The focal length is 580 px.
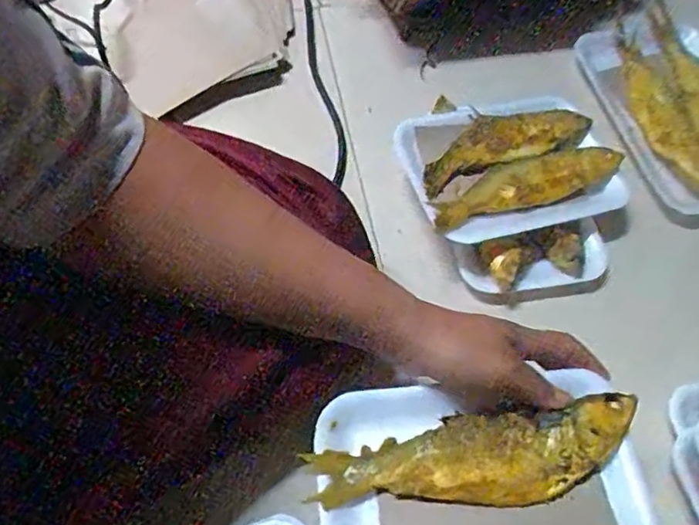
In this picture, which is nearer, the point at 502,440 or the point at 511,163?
the point at 502,440

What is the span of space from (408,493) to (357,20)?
1.852 ft

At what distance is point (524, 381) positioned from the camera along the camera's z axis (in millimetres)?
349

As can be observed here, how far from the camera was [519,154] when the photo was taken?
50.1 centimetres

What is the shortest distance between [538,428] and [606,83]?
461 mm

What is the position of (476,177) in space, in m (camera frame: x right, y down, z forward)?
(0.107, -0.072, 0.493)

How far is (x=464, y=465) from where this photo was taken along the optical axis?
1.103 feet

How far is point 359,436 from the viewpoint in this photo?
346 millimetres

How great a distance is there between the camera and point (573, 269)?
48.8cm

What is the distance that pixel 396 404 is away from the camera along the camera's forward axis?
353mm

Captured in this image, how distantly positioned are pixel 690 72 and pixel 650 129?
9.6 centimetres

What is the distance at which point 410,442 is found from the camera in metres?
0.34

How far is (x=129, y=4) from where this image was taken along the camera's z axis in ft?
2.13

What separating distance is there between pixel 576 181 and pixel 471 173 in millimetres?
92

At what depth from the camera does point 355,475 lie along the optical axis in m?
0.33

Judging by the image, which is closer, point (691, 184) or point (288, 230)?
point (288, 230)

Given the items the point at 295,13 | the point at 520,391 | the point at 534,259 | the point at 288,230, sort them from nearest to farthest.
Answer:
1. the point at 288,230
2. the point at 520,391
3. the point at 534,259
4. the point at 295,13

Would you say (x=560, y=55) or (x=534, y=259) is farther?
(x=560, y=55)

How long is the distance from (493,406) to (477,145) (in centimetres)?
24.7

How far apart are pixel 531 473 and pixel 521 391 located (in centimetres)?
4.7

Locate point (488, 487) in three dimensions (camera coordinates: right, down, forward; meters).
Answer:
(0.080, 0.129, 0.335)

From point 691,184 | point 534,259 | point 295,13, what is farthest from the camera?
point 295,13

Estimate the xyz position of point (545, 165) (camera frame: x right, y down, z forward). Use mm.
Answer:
(167, -83, 500)
